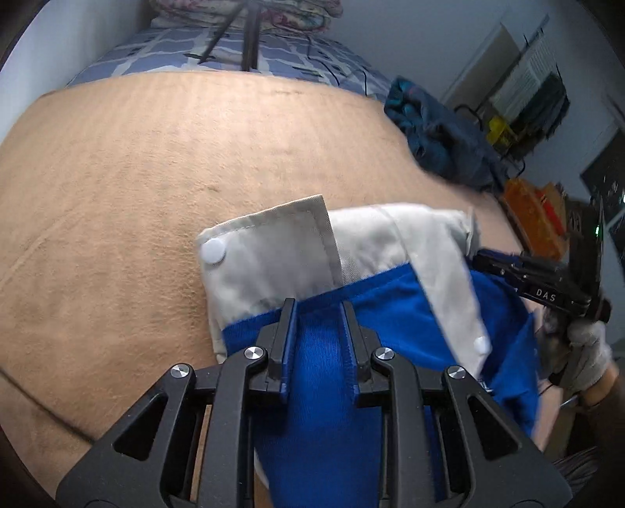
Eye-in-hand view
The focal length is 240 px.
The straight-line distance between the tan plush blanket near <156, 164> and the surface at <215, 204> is 0.071 metres.
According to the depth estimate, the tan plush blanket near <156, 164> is 0.163 metres from the camera.
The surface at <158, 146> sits 0.172 metres from the camera.
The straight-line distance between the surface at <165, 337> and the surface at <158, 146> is 0.166 metres.
